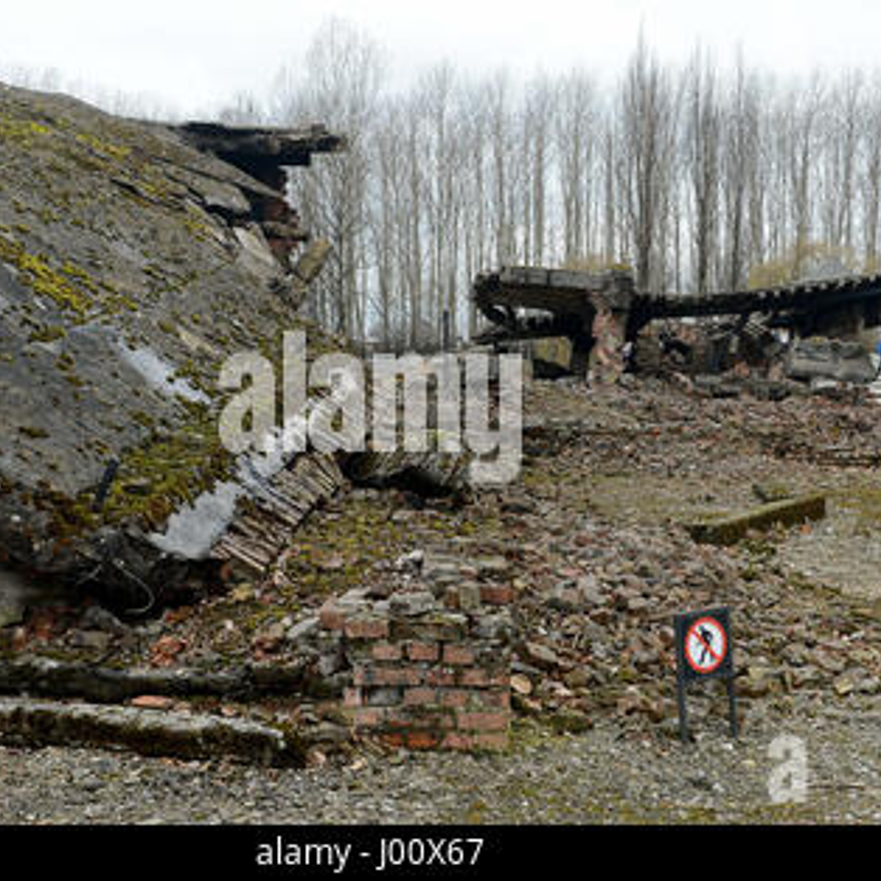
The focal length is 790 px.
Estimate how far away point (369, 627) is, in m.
3.256
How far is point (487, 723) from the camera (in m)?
3.240
